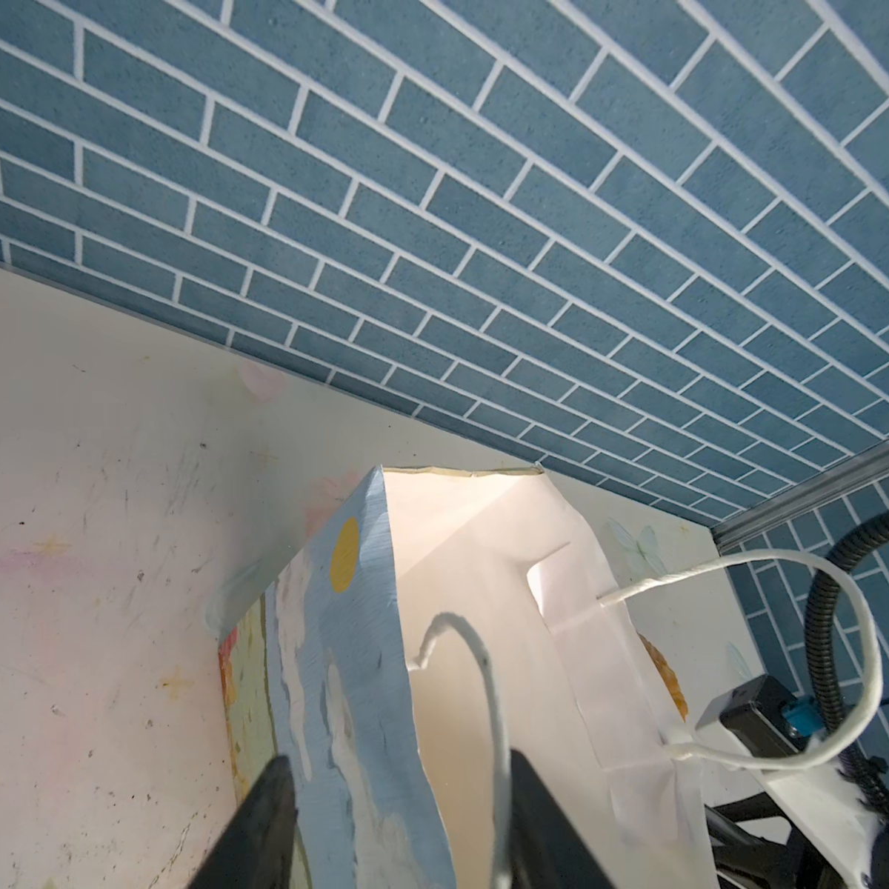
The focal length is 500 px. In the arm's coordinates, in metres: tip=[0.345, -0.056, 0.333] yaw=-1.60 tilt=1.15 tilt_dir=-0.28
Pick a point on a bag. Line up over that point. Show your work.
Bag: at (370, 810)
Going straight down, the gripper lands at: (148, 844)
Error right in the image: about 0.032 m
Error up in the image: about 0.000 m
Image right, in the arm's axes = (cos(yaw), sin(yaw)) = (cos(-1.60), sin(-1.60)) = (-0.029, -1.000)
Image up, in the arm's axes = (-sin(yaw), cos(yaw)) = (1.000, -0.029)
Move = error right * image right + error up * image up = 0.032 * (-0.029, -1.000) + 0.000 * (1.000, -0.029) = (-0.001, -0.032) m
New position = tip + move = (0.345, -0.056) + (-0.001, -0.032) = (0.344, -0.088) m
Length of the move = sqrt((-0.001)^2 + (-0.032)^2) = 0.032 m
Lined up before the move (within 0.02 m)? 0.032 >= 0.02, so no
